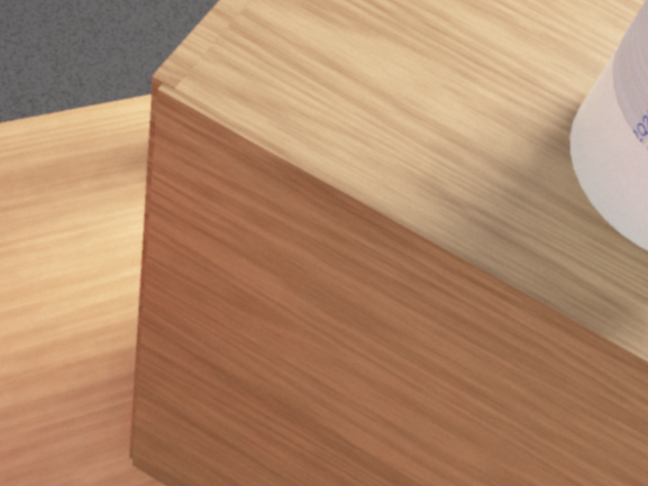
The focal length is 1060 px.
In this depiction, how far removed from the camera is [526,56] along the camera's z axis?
1.370ft

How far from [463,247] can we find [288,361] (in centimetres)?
14.8

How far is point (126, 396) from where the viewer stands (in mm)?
743

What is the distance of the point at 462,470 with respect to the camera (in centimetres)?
48.3

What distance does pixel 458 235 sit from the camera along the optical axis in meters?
0.37

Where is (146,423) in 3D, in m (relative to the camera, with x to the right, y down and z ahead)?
(-0.107, 0.110, 0.643)

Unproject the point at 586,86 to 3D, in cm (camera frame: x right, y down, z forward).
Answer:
(10.3, -6.1, 41.5)

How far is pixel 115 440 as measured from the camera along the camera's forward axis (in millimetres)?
725

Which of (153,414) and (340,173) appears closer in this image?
(340,173)

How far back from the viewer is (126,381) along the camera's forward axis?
2.456 ft

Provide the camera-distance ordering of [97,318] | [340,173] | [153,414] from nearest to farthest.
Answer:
1. [340,173]
2. [153,414]
3. [97,318]

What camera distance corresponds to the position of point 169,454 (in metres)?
0.66

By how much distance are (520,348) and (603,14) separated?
0.15 m

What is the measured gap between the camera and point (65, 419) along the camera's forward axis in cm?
72.7

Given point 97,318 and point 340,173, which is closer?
point 340,173

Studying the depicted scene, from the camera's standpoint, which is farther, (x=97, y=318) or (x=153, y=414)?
(x=97, y=318)

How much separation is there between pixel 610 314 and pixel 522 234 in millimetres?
41

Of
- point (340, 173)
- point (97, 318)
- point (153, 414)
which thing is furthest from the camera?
point (97, 318)

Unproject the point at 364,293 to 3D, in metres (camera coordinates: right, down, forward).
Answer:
(0.016, 0.020, 0.411)

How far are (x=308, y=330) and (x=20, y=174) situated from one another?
1.438 feet

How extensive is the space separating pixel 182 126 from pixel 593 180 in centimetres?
15.0

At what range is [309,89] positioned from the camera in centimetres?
39.0

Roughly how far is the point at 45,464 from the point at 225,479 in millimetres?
139
